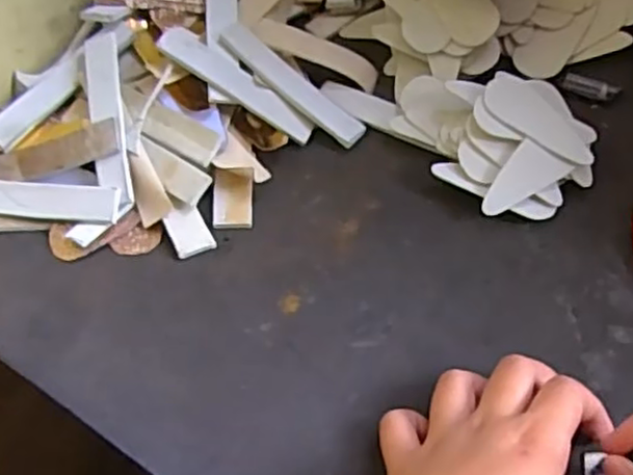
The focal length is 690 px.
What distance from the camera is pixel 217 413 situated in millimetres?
334

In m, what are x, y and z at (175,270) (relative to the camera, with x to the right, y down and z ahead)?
(-0.078, 0.018, 0.382)

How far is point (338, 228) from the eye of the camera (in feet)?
1.287

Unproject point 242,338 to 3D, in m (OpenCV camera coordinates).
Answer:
(-0.038, 0.052, 0.354)

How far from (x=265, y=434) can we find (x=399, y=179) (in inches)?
6.58

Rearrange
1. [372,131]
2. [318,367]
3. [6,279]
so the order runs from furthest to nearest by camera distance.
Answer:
[372,131], [6,279], [318,367]

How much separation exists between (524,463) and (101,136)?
0.285 metres

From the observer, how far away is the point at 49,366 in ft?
1.141

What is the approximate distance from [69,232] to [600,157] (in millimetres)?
310

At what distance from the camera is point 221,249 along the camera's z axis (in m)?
0.390

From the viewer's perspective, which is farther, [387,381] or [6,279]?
[6,279]

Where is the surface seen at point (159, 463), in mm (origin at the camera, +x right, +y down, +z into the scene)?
(-72, 103, 316)

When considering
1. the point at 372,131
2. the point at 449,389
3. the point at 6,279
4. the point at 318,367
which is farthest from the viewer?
the point at 372,131

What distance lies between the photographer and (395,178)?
40.9 cm

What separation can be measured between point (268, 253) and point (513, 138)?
0.152 meters

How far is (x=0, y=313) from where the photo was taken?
1.219ft

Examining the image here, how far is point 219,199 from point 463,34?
0.180m

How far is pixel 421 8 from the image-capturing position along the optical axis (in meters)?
0.429

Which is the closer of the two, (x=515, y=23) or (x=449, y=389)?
(x=449, y=389)

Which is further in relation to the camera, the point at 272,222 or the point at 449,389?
the point at 272,222

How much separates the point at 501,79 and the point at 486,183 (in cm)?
6.7

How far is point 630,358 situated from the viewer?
344 millimetres

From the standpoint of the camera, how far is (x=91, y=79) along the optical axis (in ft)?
1.354
